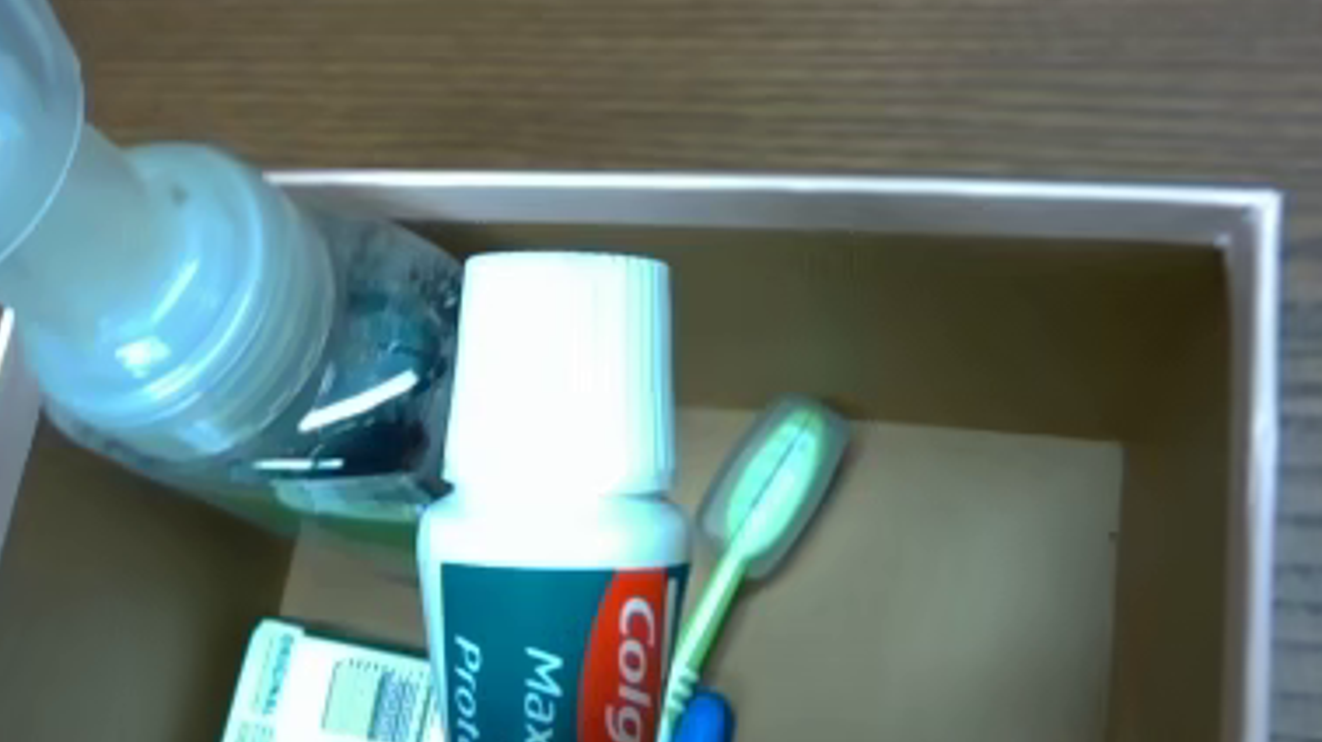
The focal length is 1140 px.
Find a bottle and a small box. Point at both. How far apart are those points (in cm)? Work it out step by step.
Bottle: at (554, 537), depth ~ 7.6 cm
Small box: at (988, 666), depth ~ 22.2 cm
Offset across the image ~ 9.5 cm
Depth offset = 22.2 - 7.6 = 14.6 cm
Straight-line distance = sqrt(offset across the image**2 + depth offset**2) = sqrt(9.5**2 + 14.6**2) = 17.4 cm
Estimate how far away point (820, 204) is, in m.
0.158
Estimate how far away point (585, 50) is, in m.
0.293
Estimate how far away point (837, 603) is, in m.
0.234
